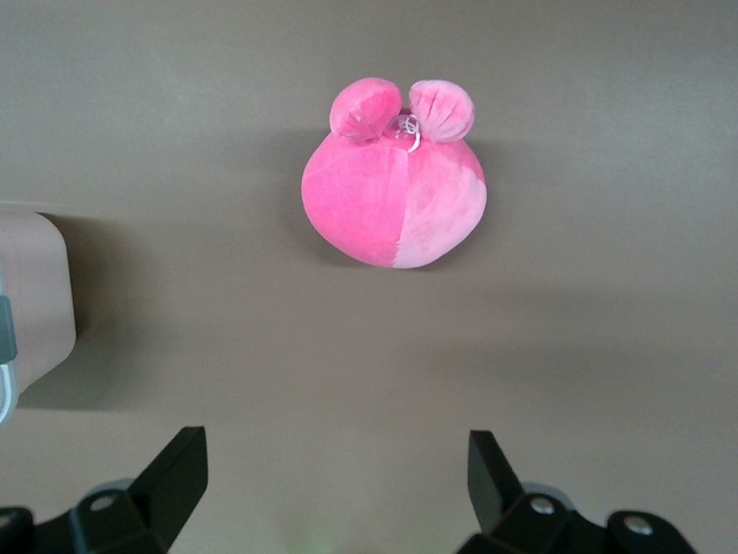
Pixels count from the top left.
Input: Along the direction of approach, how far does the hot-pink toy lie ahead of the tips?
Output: 23.6 cm
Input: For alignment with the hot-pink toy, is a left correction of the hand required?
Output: nope
